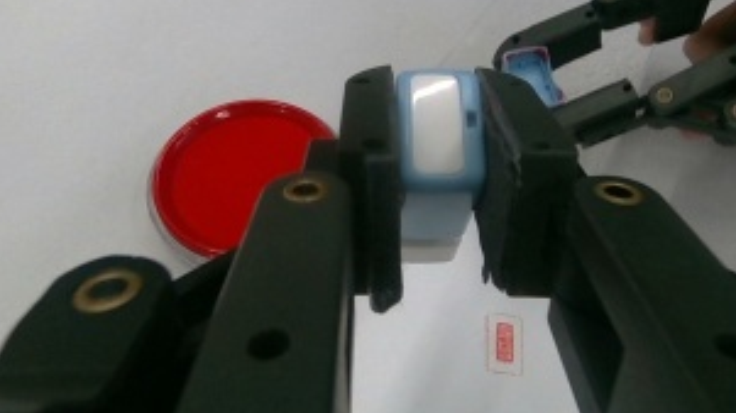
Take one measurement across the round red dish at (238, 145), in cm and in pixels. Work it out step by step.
Actual size ≈ 7.2 cm
Edges: (167, 233), (282, 103)
Size in the image = √((282 - 167)² + (233 - 103)²) = 174 px
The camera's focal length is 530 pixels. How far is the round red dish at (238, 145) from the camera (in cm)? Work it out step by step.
Depth = focal length · actual size / size in the image = 530 · 7.2 / 174 = 21.9 cm
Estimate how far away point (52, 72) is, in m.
0.25
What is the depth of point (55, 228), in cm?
20.7
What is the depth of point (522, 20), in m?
0.30
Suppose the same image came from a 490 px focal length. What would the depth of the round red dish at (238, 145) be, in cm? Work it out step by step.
Depth = focal length · actual size / size in the image = 490 · 7.2 / 174 = 20.3 cm
